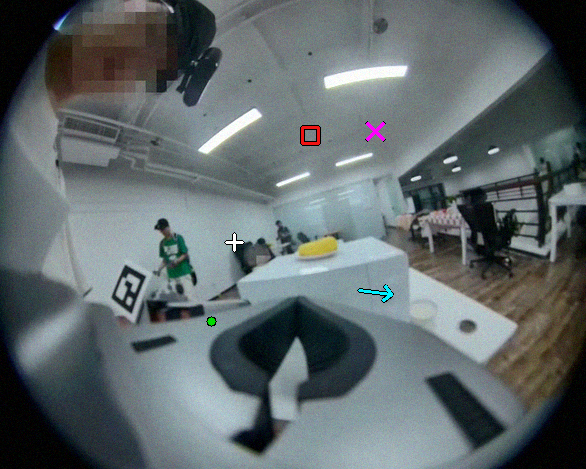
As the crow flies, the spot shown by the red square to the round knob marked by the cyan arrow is 4.48 m.
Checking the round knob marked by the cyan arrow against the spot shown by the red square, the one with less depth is the round knob marked by the cyan arrow.
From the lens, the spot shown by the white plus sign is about 3.81 m away.
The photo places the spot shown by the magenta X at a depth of 3.60 m.
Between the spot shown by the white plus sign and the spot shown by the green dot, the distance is 4.17 m.
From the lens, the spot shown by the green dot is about 0.05 m away.
